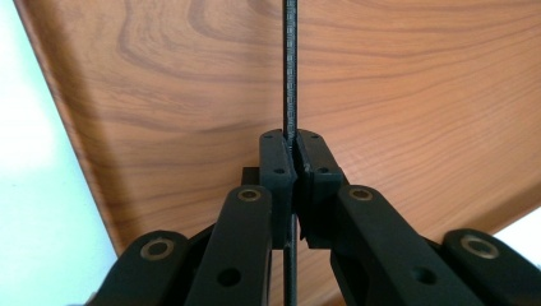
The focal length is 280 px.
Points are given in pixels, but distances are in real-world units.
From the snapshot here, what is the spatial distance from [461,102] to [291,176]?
13.1 cm

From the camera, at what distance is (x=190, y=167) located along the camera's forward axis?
0.112 m

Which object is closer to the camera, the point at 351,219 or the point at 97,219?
the point at 351,219

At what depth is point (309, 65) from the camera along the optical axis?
0.125m

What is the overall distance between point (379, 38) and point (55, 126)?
14.5 cm

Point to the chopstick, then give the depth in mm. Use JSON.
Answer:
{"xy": [290, 70], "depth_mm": 92}

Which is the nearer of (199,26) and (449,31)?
(199,26)

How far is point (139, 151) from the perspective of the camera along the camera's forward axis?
106 millimetres

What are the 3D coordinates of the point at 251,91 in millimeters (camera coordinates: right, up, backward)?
(-8, 26, -118)

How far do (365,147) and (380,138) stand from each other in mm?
10

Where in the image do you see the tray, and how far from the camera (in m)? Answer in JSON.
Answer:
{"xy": [414, 96], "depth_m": 0.143}

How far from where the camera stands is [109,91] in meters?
0.102

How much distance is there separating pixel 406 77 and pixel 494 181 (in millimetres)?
87

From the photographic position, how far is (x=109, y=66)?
0.335ft

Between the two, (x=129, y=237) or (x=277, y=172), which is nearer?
(x=277, y=172)

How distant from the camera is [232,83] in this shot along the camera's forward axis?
11.6 cm

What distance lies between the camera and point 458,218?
0.509 feet

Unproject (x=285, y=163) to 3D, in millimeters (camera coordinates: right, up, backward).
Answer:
(4, -3, -81)

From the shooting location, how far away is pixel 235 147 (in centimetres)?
11.7
